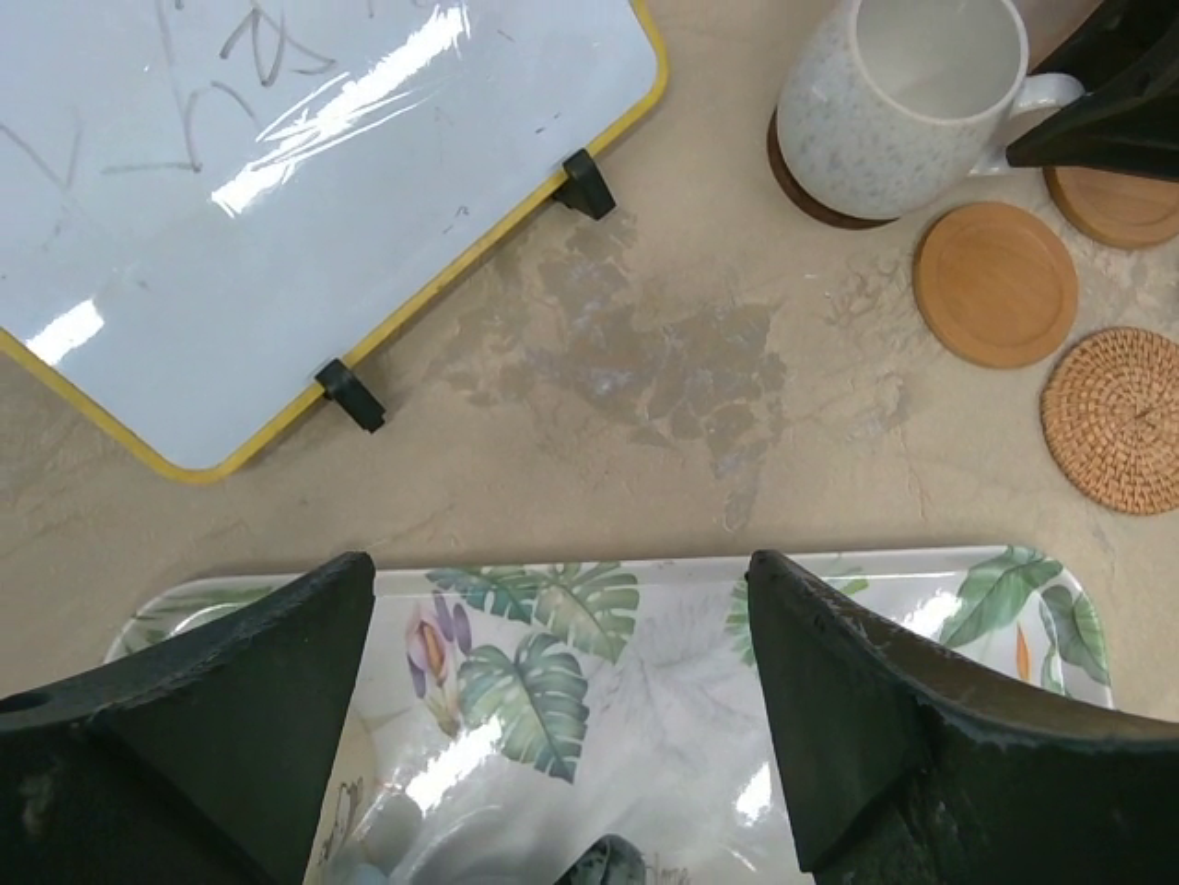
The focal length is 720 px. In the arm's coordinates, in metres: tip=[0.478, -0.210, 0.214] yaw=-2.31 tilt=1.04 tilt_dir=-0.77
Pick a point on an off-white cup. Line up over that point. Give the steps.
Off-white cup: at (931, 63)
Going straight down, the gripper lands at: (551, 586)
Error right in the picture ≈ 0.174 m
Error up in the picture ≈ 0.240 m
Picture right, in the arm's axes = (cos(yaw), sin(yaw)) = (cos(-2.31), sin(-2.31)) = (-0.674, -0.739)
Picture up, in the arm's axes = (-sin(yaw), cos(yaw)) = (0.739, -0.674)
Move = error right × picture right + error up × picture up = 0.174 × (-0.674, -0.739) + 0.240 × (0.739, -0.674) = (0.060, -0.290) m
Target = tip + move = (0.478, -0.210) + (0.060, -0.290) = (0.538, -0.500) m
Length of the move = √(0.060² + (-0.290)²) = 0.296 m
Lined up already (within 0.02 m)? 0.296 ≥ 0.02, so no
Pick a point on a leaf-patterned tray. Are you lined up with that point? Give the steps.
Leaf-patterned tray: at (549, 708)
Going straight down, the gripper lands at: (551, 586)
Error right in the picture ≈ 0.000 m
Error up in the picture ≈ -0.053 m
Picture right, in the arm's axes = (cos(yaw), sin(yaw)) = (cos(-2.31), sin(-2.31)) = (-0.674, -0.739)
Picture up, in the arm's axes = (-sin(yaw), cos(yaw)) = (0.739, -0.674)
Move = error right × picture right + error up × picture up = 0.000 × (-0.674, -0.739) + (-0.053) × (0.739, -0.674) = (-0.039, 0.036) m
Target = tip + move = (0.478, -0.210) + (-0.039, 0.036) = (0.439, -0.174) m
Length of the move = √((-0.039)² + 0.036²) = 0.053 m
Lined up (within 0.02 m)? 0.053 ≥ 0.02, so no
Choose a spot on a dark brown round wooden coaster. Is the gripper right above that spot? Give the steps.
Dark brown round wooden coaster: at (787, 183)
Going straight down, the gripper lands at: (551, 586)
Error right in the picture ≈ 0.118 m
Error up in the picture ≈ 0.204 m
Picture right, in the arm's axes = (cos(yaw), sin(yaw)) = (cos(-2.31), sin(-2.31)) = (-0.674, -0.739)
Picture up, in the arm's axes = (-sin(yaw), cos(yaw)) = (0.739, -0.674)
Move = error right × picture right + error up × picture up = 0.118 × (-0.674, -0.739) + 0.204 × (0.739, -0.674) = (0.071, -0.225) m
Target = tip + move = (0.478, -0.210) + (0.071, -0.225) = (0.549, -0.435) m
Length of the move = √(0.071² + (-0.225)²) = 0.236 m
Lined up (within 0.02 m)? 0.236 ≥ 0.02, so no
